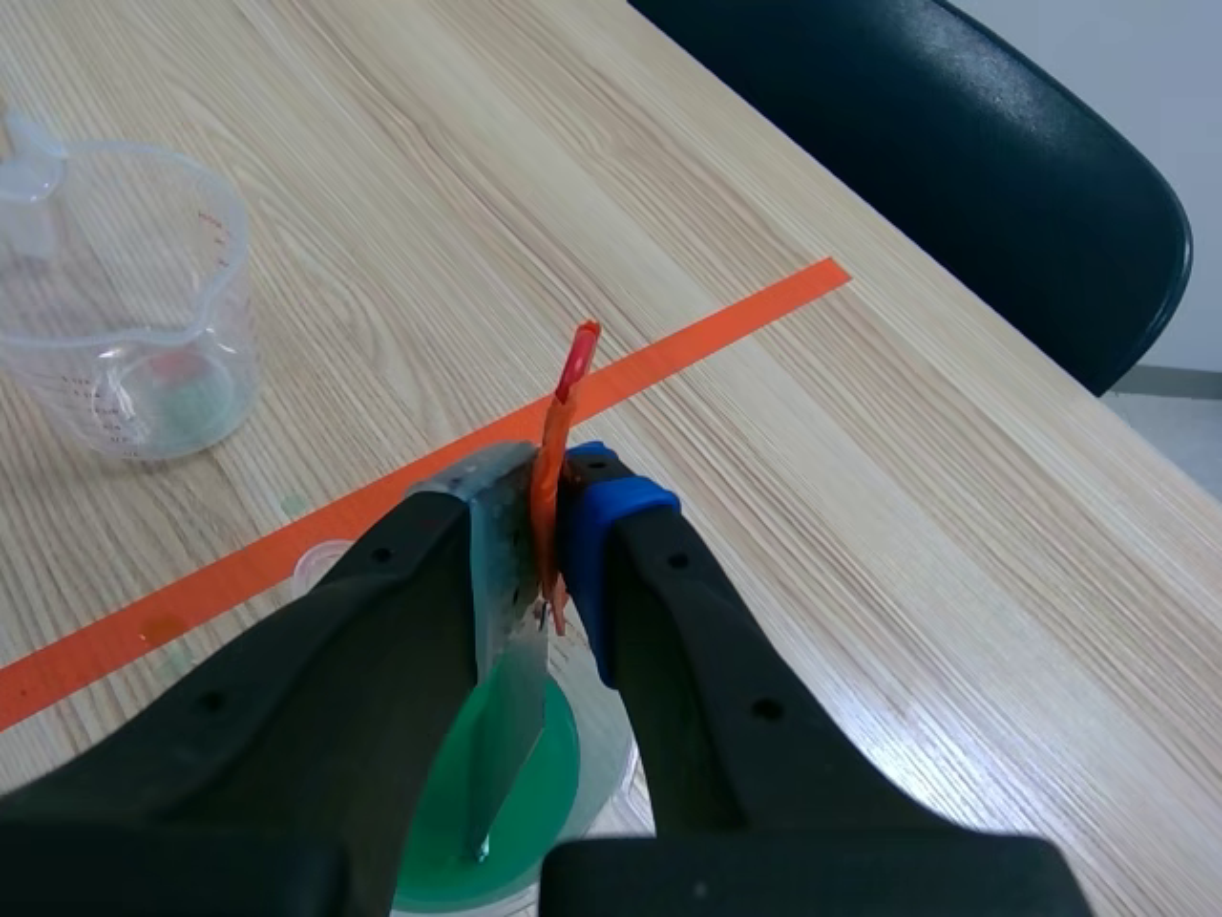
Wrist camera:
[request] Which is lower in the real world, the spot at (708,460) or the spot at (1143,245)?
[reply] The spot at (708,460).
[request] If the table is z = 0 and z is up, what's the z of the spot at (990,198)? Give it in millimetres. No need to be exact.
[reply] 24 millimetres.
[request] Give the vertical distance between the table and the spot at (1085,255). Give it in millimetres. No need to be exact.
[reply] 34 millimetres.
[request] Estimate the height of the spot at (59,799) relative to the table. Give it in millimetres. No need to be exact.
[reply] 212 millimetres.
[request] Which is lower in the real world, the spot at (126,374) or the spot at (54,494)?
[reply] The spot at (54,494).
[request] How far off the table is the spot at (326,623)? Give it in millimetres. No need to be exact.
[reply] 201 millimetres.
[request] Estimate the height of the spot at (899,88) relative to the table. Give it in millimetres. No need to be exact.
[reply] 39 millimetres.
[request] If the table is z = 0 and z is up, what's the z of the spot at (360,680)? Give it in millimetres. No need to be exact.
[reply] 196 millimetres.
